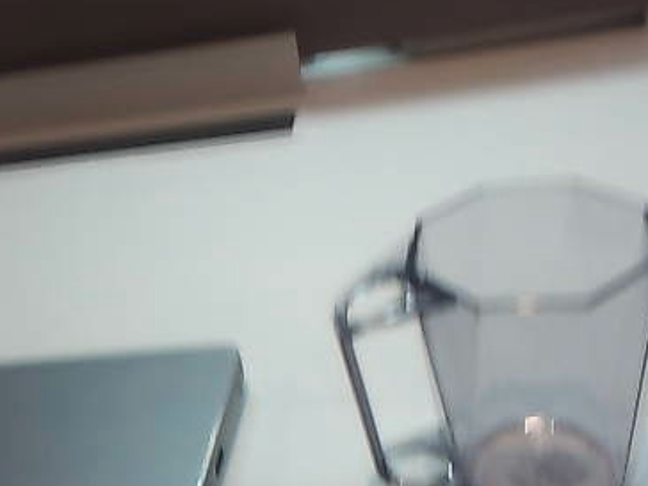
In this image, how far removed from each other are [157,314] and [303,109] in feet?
1.012

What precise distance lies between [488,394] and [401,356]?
12.9 cm

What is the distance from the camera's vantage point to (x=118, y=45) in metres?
0.774

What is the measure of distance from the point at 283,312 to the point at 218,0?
400mm

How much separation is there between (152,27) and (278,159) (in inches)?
8.93

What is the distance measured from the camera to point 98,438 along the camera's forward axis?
1.140 ft

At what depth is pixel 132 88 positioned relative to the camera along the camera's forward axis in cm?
76.5

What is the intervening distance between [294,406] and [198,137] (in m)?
0.383

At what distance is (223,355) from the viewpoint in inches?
15.11

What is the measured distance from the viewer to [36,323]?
18.86 inches

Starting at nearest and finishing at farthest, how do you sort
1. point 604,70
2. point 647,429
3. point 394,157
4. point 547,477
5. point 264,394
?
point 547,477, point 647,429, point 264,394, point 394,157, point 604,70

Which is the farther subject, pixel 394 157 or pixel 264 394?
pixel 394 157

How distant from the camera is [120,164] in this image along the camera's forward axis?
2.240 ft

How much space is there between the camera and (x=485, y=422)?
27.0 centimetres

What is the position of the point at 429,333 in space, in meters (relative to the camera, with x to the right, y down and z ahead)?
(0.034, 0.030, 0.263)

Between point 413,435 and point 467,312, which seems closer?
point 467,312

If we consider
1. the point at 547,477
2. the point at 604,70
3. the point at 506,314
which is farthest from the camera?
the point at 604,70

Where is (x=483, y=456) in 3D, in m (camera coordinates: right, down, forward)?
(0.055, 0.074, 0.279)

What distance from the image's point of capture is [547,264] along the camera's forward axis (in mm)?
303

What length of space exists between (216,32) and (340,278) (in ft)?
1.254

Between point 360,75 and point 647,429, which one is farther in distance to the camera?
point 360,75

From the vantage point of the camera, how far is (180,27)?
757 millimetres

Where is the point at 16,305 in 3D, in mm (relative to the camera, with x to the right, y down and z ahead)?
(-191, 39, 500)
